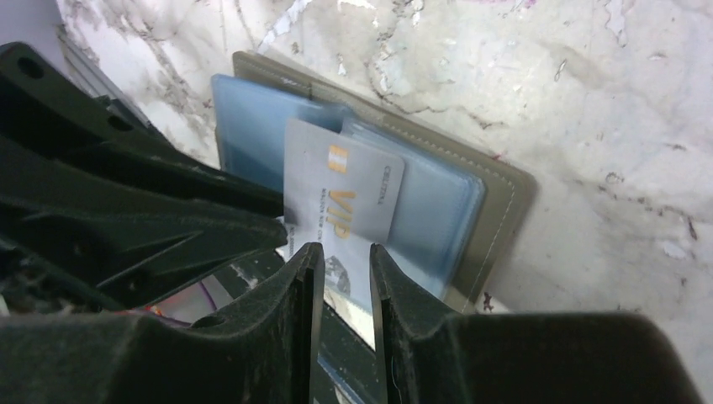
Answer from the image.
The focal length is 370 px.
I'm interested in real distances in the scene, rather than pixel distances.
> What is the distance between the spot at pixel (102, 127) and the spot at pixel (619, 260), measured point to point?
approx. 18.9cm
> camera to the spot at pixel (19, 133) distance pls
approx. 13.8cm
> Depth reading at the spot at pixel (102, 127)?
approx. 14.5cm
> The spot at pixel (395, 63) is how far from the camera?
approx. 13.2cm
